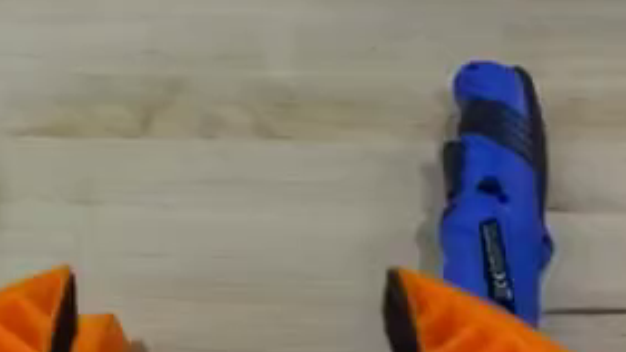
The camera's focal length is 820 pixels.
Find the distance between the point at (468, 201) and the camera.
42.5 centimetres
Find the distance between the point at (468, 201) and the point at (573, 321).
8.4 centimetres
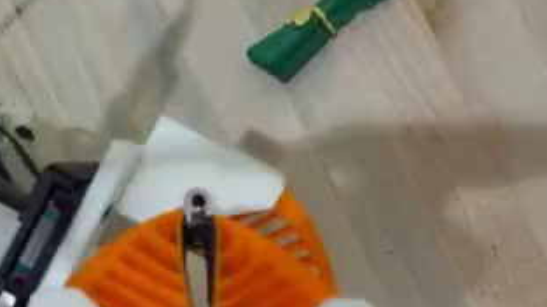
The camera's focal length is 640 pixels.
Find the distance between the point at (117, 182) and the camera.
21.7 centimetres
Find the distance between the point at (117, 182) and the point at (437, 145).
23.5 centimetres
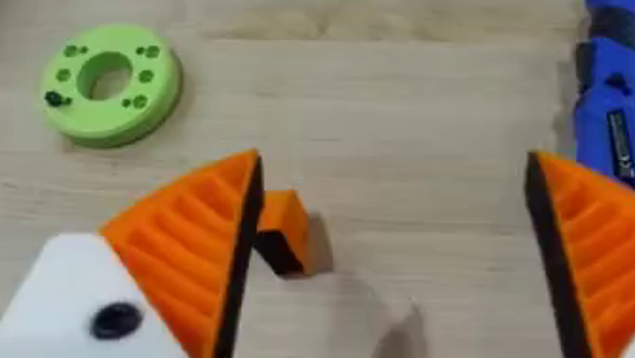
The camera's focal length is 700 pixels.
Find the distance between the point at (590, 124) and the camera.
38.9 centimetres
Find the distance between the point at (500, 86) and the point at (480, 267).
12.4 centimetres
